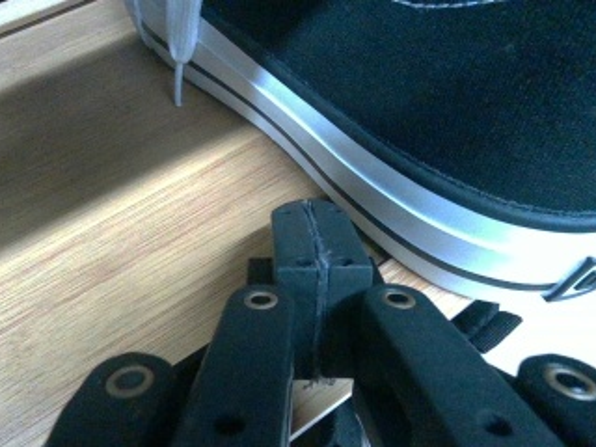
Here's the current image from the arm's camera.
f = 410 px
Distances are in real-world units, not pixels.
How far do you reckon the spot at <311, 140> is from the spot at <157, 235>? Tell me briefly.
Answer: About 5.5 centimeters, straight-line.
When you look at this picture and think about how far things are from the camera, which would you say is nearer, the spot at <174, 133> or the spot at <302, 133>? Answer in a sentence.
Answer: The spot at <302, 133> is in front.
I want to know how far the spot at <311, 140> is from the camera. Tell me briefly.
Answer: About 12.1 centimeters from the camera.
